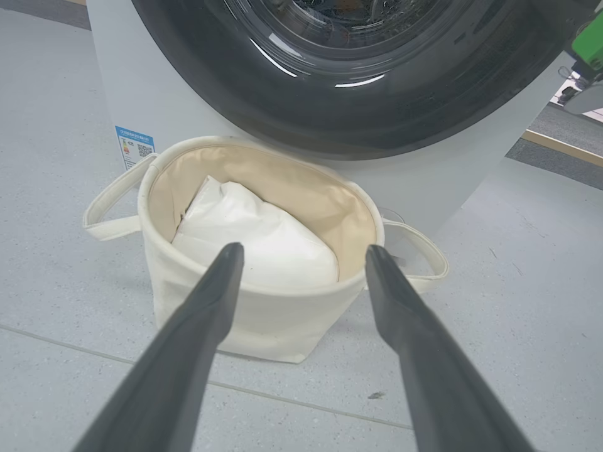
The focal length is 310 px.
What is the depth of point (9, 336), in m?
0.418
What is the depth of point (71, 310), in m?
0.461
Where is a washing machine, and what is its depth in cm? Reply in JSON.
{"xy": [394, 88], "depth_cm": 37.6}
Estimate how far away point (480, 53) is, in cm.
32.5
